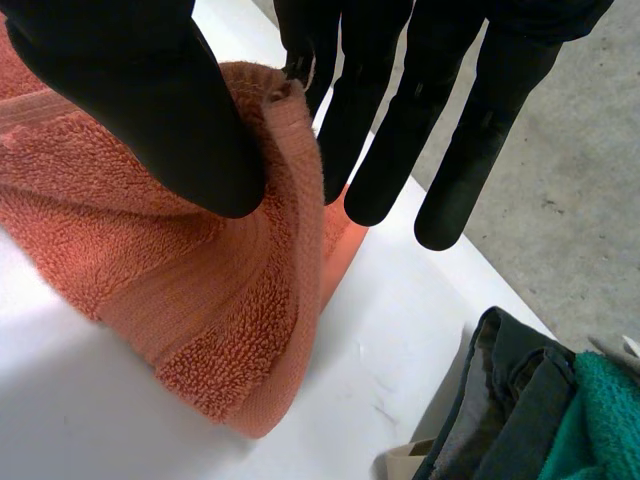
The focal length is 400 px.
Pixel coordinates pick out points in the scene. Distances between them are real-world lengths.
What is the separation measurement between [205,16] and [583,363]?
51.4 centimetres

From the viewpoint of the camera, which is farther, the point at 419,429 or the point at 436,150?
the point at 436,150

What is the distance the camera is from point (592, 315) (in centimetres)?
53.4

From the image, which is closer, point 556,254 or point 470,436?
point 470,436

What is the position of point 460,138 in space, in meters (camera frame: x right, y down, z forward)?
(0.044, -0.030, 0.121)

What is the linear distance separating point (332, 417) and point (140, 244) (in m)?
0.12

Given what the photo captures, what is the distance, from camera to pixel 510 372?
24.7cm

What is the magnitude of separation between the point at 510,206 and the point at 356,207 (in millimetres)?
494

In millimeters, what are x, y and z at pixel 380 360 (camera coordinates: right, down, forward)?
(40, 77, 246)

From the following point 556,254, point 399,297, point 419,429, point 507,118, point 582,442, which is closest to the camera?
point 507,118

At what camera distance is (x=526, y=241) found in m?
0.56

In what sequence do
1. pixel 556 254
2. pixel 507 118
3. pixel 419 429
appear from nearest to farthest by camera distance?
pixel 507 118 < pixel 419 429 < pixel 556 254

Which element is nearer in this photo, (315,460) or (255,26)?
(315,460)

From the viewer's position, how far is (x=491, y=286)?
499 millimetres

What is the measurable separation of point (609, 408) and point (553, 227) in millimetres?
422

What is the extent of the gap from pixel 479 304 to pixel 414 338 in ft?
0.54

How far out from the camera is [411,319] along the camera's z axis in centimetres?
30.2

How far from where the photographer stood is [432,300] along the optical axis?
1.142 feet

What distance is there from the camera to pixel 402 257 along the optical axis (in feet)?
1.21

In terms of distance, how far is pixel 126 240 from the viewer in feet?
0.56

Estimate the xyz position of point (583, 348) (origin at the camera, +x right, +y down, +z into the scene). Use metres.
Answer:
(0.378, 0.158, 0.552)

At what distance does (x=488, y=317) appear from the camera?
1.023ft

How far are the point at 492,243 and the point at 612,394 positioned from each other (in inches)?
16.69
